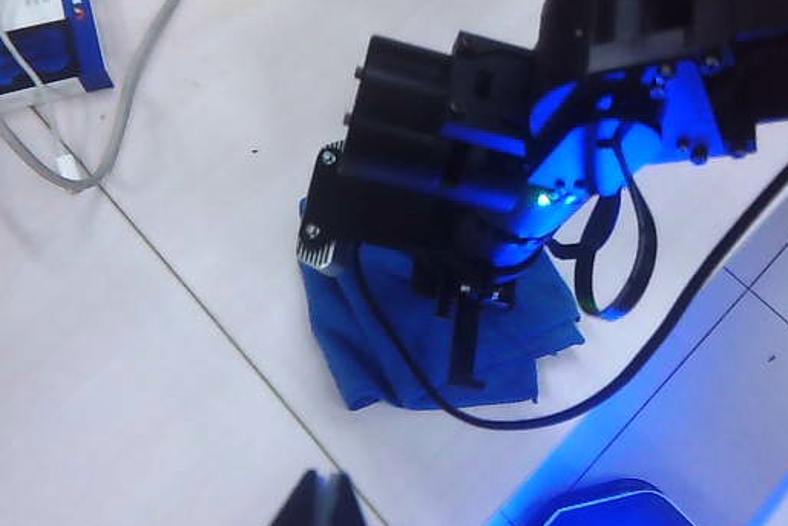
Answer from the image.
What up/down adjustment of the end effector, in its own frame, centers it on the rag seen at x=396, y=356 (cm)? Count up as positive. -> -21.4
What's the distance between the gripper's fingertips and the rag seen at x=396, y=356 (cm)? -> 34.3
